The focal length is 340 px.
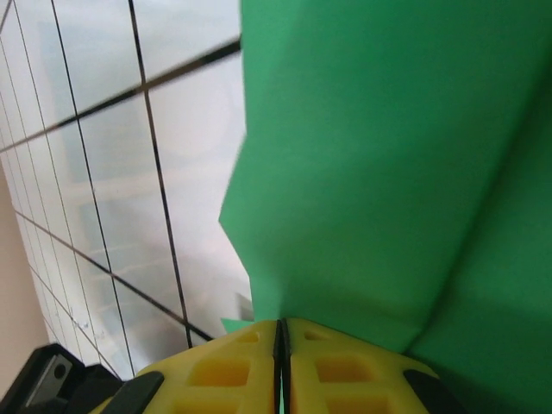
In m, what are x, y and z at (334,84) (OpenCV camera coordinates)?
(0.012, -0.027, 0.072)

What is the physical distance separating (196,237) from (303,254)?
51mm

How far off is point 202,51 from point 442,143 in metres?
0.07

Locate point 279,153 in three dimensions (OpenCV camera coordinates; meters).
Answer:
(0.001, -0.015, 0.088)

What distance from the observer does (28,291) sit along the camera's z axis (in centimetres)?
63.1

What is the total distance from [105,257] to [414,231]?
210 mm

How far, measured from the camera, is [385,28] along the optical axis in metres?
0.06

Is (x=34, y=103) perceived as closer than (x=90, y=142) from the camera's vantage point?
No

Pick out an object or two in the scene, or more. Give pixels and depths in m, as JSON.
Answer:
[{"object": "green sheet", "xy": [388, 172], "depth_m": 0.068}]

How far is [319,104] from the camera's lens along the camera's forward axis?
0.08 meters

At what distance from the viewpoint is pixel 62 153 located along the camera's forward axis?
0.814ft

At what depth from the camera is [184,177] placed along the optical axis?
4.82 inches

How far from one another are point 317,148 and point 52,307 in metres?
0.57

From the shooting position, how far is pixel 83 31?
0.537 ft

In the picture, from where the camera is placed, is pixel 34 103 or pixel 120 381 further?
pixel 34 103

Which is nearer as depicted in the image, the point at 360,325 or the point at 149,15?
the point at 360,325

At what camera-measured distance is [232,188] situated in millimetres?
103

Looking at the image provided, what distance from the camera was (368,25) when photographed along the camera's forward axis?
0.06 meters
